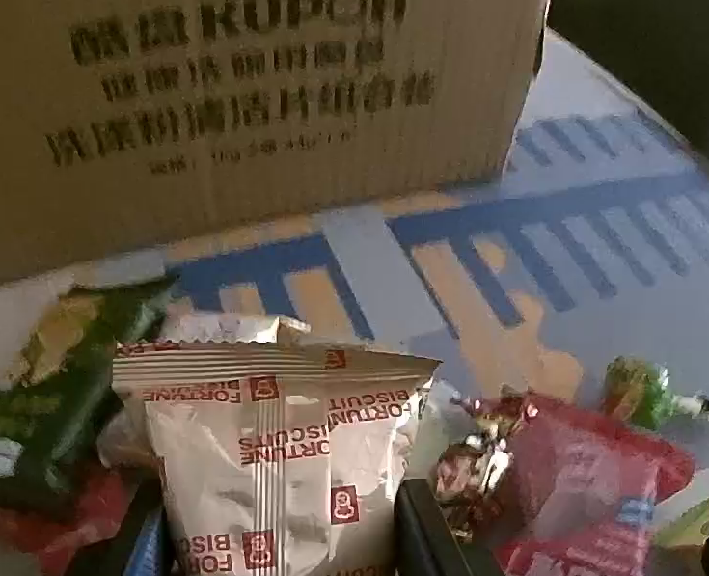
**Question:** Depth of point (657, 172) from the viewer in millimeters?
**Answer:** about 278 millimetres

**Question:** Depth estimate for point (680, 509), please. (Unit: millimeters)
**Answer:** about 156 millimetres

**Question:** Taking point (104, 405) as the closer one, how much farther is point (457, 327) in millimeters?
**Answer:** about 53 millimetres

**Question:** Any idea how far point (661, 483) is from point (70, 53) in millimeters?
**Answer:** about 201 millimetres

**Question:** What distance separates point (70, 53) from the camera in millimeters?
**Answer:** about 145 millimetres

**Question:** Let me check the distance from point (104, 405) to point (68, 150). (Unit: millimeters)
**Answer:** about 82 millimetres

